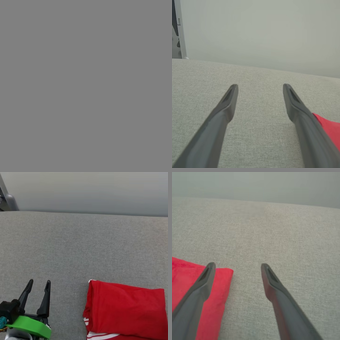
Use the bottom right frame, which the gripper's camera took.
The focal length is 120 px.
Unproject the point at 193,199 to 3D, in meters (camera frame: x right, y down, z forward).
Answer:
(-0.220, -0.201, 0.368)

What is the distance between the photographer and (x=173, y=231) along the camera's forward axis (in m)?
0.25

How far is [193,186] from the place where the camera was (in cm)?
55.8

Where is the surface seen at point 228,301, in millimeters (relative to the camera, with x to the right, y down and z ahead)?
(-44, 74, 179)

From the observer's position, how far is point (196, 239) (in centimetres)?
24.3

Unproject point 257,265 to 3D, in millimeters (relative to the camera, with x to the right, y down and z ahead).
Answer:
(3, 19, 221)

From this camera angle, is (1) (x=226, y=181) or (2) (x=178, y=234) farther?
(1) (x=226, y=181)

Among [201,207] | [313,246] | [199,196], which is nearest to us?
[313,246]

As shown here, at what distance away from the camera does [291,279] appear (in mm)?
215

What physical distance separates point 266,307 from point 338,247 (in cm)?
20.7

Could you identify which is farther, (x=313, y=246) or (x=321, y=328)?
(x=313, y=246)

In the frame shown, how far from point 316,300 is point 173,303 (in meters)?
0.21

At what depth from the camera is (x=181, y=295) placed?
0.15m

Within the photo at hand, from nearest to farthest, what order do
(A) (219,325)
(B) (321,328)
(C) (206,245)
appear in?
(A) (219,325)
(B) (321,328)
(C) (206,245)

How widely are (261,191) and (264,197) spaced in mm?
31

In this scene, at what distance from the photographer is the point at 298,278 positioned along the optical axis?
0.22m

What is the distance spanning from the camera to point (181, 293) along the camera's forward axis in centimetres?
14.9

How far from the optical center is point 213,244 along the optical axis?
239mm

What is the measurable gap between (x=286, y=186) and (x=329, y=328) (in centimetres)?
54.1

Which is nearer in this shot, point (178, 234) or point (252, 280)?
point (252, 280)

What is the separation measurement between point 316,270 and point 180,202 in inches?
17.31

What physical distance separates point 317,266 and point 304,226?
0.12 m

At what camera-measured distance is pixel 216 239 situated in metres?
0.25
